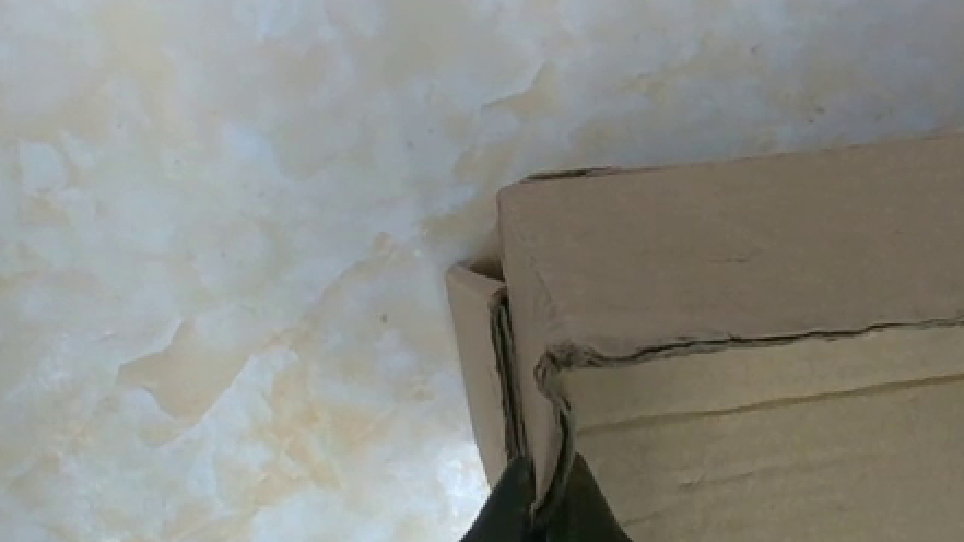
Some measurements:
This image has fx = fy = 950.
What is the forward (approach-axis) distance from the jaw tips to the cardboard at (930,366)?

About 0.017 m.

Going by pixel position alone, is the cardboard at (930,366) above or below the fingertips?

In the camera image, the cardboard at (930,366) is above the fingertips.

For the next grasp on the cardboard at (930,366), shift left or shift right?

Right, no doubt.

